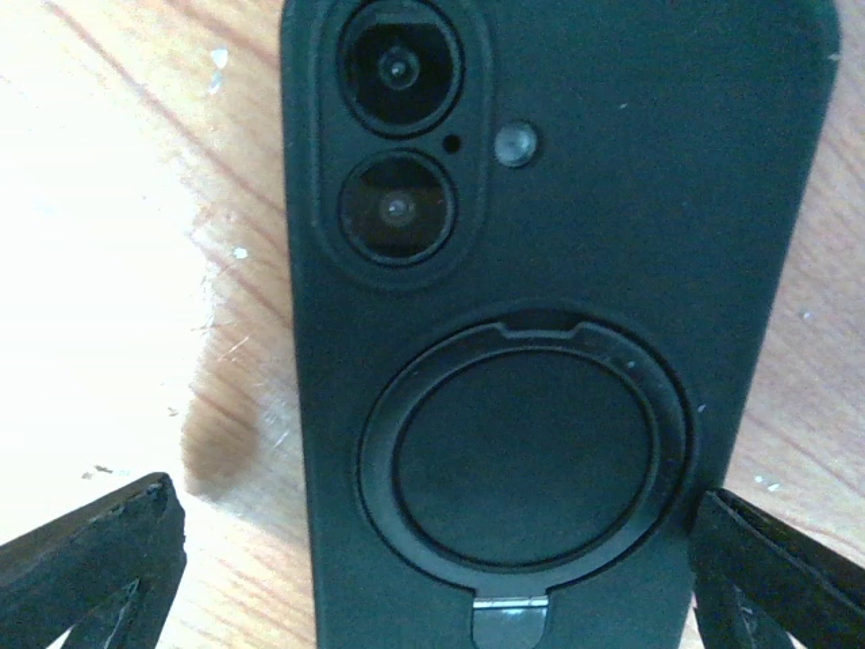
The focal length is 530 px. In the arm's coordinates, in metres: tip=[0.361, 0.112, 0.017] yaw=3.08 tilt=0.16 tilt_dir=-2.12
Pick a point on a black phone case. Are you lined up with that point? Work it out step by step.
Black phone case: at (539, 337)
Where the gripper would land: (440, 502)
Offset right in the image ≈ 0.015 m
Offset up in the image ≈ 0.034 m
Image right, in the arm's axes = (cos(yaw), sin(yaw)) = (cos(3.08), sin(3.08)) = (-0.998, 0.062)
Image up, in the arm's axes = (-sin(yaw), cos(yaw)) = (-0.062, -0.998)
Move = offset right × image right + offset up × image up = 0.015 × (-0.998, 0.062) + 0.034 × (-0.062, -0.998) = (-0.017, -0.033) m
New position = tip + move = (0.361, 0.112) + (-0.017, -0.033) = (0.344, 0.079) m
Length of the move = √((-0.017)² + (-0.033)²) = 0.037 m
Lined up (within 0.02 m)? 0.037 ≥ 0.02, so no
